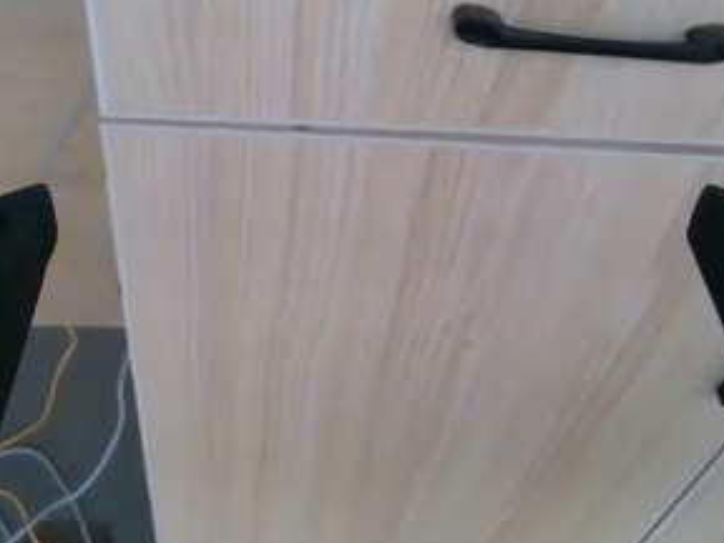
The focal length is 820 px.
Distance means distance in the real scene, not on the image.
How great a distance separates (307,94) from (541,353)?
25.8cm

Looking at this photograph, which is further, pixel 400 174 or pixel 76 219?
pixel 76 219

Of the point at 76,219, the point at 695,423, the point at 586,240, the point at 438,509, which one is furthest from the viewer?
the point at 76,219

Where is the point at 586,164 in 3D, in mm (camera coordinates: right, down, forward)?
(115, -53, 440)

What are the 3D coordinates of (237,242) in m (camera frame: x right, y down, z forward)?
(-0.066, -0.014, 0.467)

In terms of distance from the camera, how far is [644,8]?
0.374m

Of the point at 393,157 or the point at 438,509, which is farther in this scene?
the point at 438,509

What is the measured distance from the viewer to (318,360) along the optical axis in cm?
55.5

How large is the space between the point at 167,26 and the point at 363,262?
180mm

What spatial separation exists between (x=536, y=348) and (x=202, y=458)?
0.262m

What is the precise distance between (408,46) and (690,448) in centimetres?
43.3

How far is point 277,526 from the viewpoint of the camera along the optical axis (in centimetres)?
73.5

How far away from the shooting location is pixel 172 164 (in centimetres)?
42.1

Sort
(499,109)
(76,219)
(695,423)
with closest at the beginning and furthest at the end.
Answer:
(499,109) → (695,423) → (76,219)

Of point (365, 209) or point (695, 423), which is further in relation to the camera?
point (695, 423)

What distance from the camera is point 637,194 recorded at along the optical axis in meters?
0.459

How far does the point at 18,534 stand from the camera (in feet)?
3.542

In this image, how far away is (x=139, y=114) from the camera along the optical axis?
397mm

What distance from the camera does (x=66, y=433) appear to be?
1.169 meters

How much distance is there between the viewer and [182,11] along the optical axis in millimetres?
358

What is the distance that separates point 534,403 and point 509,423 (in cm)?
3.0

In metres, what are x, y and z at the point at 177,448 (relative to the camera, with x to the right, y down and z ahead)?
(-0.134, 0.131, 0.631)

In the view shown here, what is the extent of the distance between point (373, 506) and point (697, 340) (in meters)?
0.298
